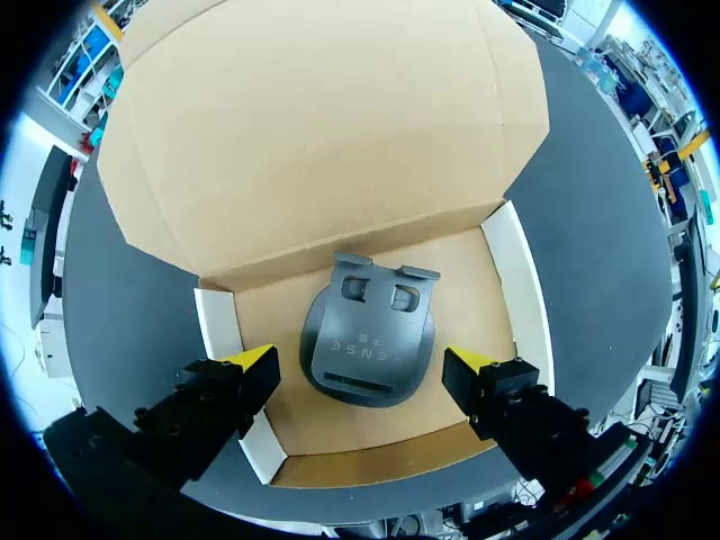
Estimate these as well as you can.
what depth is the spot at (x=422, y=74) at The spot at (x=422, y=74) sits about 0.075 metres away.
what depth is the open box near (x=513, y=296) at The open box near (x=513, y=296) sits about 0.131 metres away.
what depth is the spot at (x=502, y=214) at The spot at (x=502, y=214) sits about 0.123 metres away.
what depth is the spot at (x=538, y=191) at The spot at (x=538, y=191) sits about 0.155 metres away.
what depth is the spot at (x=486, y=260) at The spot at (x=486, y=260) sits about 0.147 metres away.
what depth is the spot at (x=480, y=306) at The spot at (x=480, y=306) sits about 0.142 metres away.
